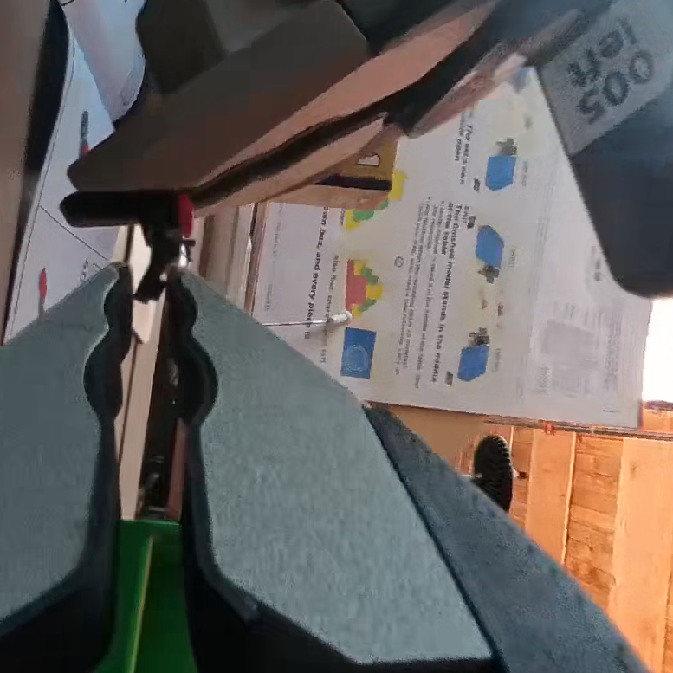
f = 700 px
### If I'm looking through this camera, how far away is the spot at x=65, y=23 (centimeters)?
23.6 centimeters

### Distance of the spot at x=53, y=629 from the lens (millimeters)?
63 millimeters

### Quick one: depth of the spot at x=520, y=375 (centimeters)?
55.4 centimeters

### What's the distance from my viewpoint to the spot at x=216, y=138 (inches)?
5.6 inches

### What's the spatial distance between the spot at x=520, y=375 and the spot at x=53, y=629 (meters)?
0.513 meters

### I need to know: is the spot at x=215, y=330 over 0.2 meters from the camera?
no

